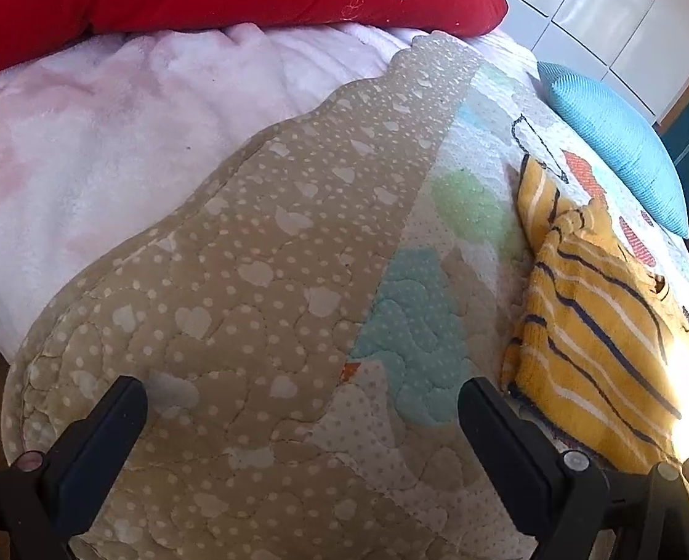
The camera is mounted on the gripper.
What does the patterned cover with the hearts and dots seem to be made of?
Quilted fabric

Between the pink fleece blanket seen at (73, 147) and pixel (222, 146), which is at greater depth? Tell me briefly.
Pixel (222, 146) is further.

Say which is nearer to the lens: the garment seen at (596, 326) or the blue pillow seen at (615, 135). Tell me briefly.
Going with the garment.

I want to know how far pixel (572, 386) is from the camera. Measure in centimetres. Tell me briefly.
The camera is 17.0 cm from pixel (572, 386).

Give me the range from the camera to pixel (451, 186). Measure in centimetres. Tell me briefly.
The camera is 25.4 cm from pixel (451, 186).

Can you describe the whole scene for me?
A beige quilt with white hearts, dots and colorful patches is spread over a pale pink, plush-looking blanket, and a yellow striped piece of clothing lies on the right. A red pillow or bolster is at the top, and a light blue cushion rests near a pale tiled or paneled wall. Two dark gripper fingers reach in from the bottom.

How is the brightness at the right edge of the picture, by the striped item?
Very bright, washed out

